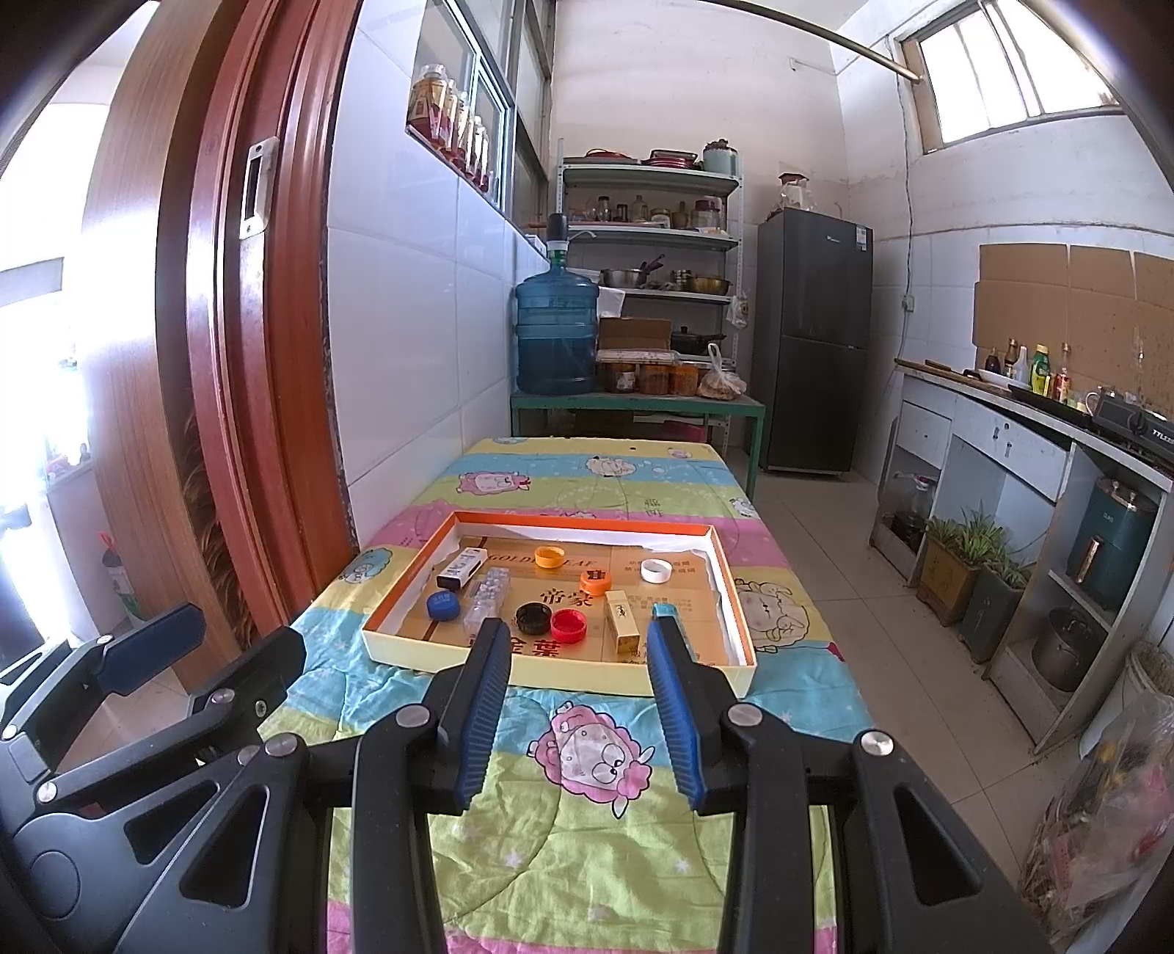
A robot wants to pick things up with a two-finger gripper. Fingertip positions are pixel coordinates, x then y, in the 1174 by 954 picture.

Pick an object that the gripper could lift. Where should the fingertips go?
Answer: [[596, 630], [641, 625]]

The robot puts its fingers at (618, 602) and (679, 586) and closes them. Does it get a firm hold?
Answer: No

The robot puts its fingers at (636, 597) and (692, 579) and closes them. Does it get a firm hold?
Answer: No

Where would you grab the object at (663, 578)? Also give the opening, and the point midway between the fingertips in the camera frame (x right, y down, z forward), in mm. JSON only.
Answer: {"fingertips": [[631, 575], [681, 580]], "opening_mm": 52, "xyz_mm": [75, 65, 451]}

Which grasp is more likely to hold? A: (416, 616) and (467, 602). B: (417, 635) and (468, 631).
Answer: A

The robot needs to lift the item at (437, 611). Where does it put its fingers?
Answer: [[415, 615], [470, 606]]

